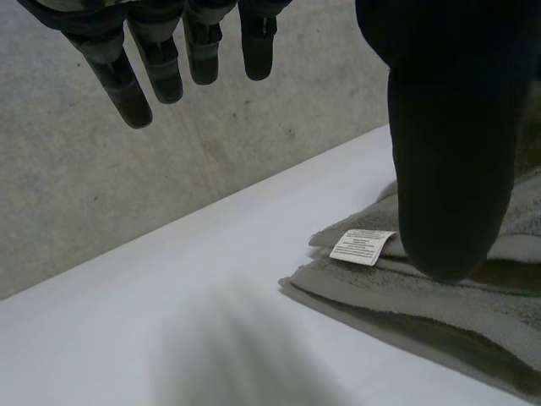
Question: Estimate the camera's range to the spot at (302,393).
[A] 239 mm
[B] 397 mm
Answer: A

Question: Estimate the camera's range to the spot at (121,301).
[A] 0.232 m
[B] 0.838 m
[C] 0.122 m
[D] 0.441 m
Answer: D

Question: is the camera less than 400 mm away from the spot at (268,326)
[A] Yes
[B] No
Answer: A

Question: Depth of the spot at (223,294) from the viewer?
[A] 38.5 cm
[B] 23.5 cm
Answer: A

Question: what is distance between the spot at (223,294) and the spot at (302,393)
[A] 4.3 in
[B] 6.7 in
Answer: B

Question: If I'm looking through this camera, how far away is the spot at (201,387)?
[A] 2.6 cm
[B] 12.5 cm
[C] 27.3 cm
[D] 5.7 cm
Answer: C

